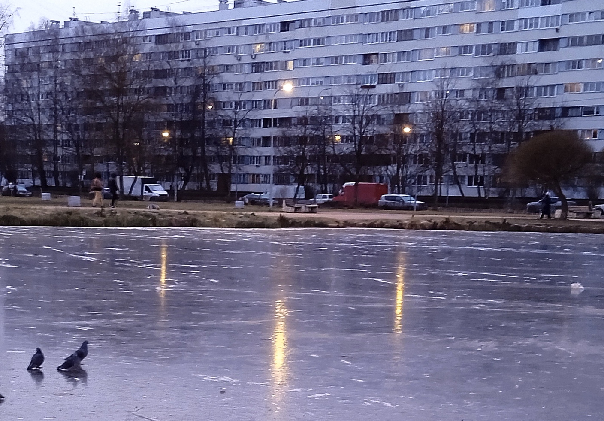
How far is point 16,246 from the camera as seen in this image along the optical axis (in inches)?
825

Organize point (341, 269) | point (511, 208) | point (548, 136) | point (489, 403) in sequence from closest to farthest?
1. point (489, 403)
2. point (341, 269)
3. point (548, 136)
4. point (511, 208)

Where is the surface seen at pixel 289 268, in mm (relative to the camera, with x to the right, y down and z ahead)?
(-268, 1271, 17490)

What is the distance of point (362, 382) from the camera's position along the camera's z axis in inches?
289

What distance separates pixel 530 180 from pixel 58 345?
41.0 metres

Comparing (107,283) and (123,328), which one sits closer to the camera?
(123,328)

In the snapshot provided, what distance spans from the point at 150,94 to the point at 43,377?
7105cm

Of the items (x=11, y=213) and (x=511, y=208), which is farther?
(x=511, y=208)

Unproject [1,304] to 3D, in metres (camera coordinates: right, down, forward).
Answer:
(-4.22, 1.33, 11.24)

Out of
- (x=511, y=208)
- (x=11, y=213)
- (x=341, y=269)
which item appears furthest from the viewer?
(x=511, y=208)

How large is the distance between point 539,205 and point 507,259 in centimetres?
4500

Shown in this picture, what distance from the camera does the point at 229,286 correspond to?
1420 cm

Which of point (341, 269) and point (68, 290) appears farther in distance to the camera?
point (341, 269)

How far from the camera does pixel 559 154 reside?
4432 centimetres

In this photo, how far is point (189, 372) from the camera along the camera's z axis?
24.8 feet

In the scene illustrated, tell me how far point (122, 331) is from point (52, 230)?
65.9 ft

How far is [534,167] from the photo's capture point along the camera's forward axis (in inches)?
1778

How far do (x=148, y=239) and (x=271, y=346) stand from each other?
17334 mm

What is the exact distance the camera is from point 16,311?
422 inches

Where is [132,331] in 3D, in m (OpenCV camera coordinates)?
(-2.04, 1.45, 9.62)

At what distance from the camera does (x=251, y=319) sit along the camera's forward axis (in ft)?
34.9

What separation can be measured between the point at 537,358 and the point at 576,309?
4.12 meters

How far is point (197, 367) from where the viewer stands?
25.5 feet
